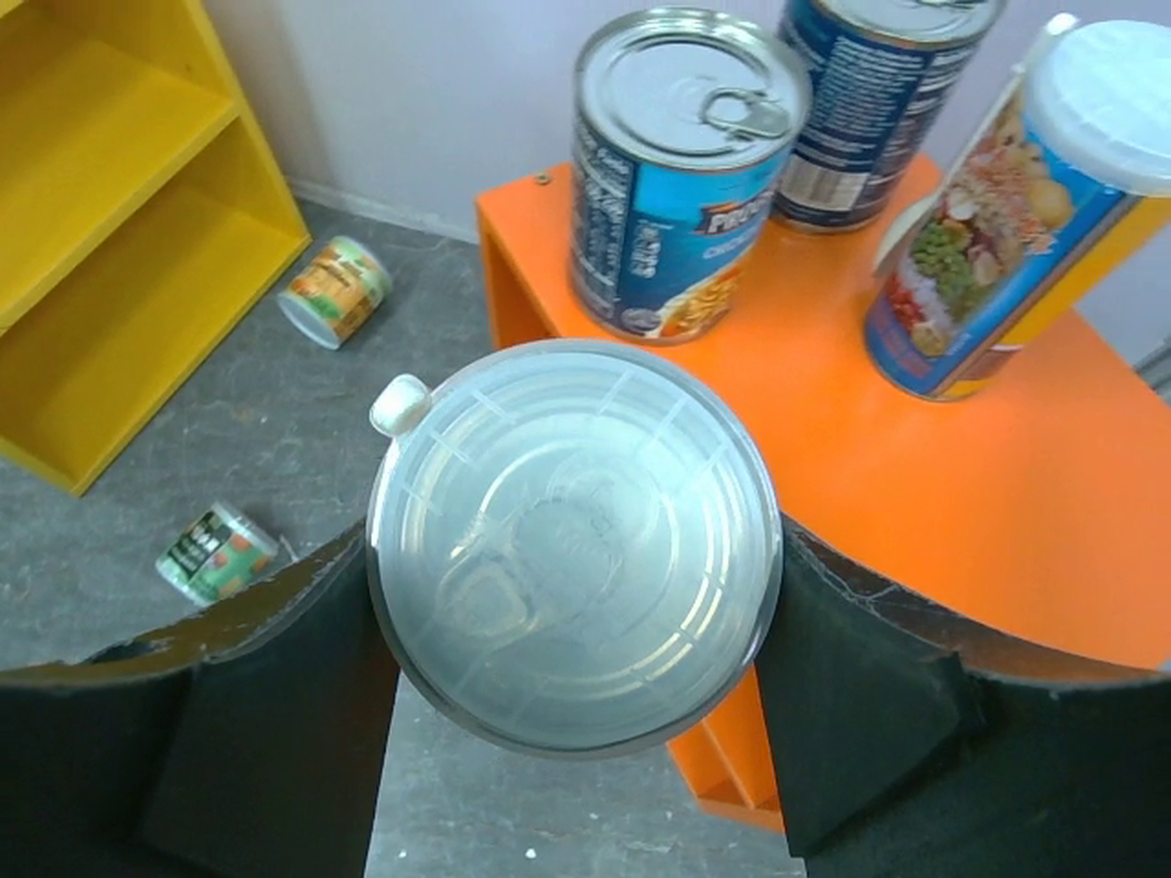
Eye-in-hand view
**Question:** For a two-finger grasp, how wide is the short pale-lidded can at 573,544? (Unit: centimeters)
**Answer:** 6.6 centimeters.

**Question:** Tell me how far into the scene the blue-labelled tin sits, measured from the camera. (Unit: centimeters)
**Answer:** 24.0 centimeters.

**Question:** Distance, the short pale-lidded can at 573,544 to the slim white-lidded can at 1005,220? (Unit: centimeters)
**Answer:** 22.0 centimeters.

